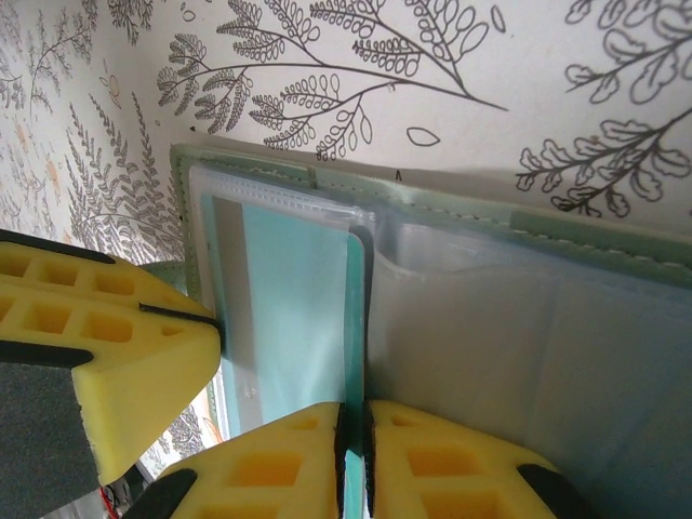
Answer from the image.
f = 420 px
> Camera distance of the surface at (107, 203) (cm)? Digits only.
19.2
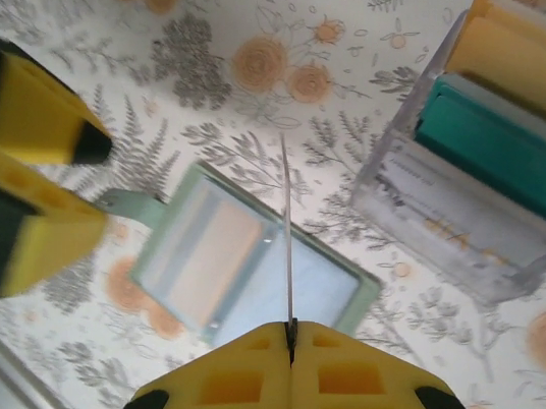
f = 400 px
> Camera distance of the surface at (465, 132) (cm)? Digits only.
19.0
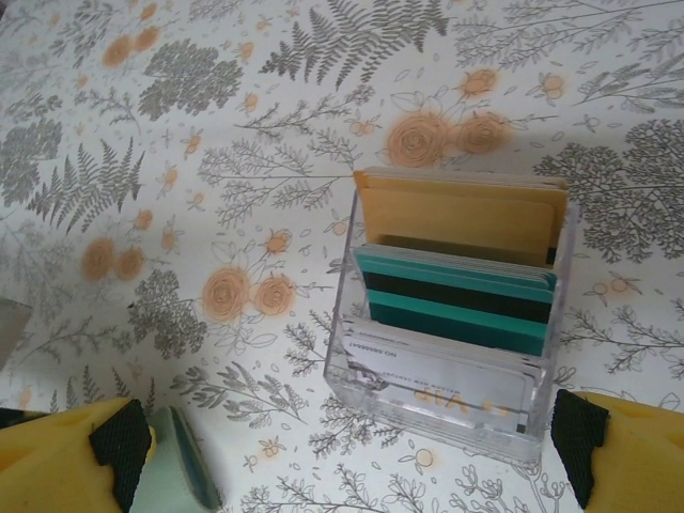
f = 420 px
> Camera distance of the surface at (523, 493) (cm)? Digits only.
20.4
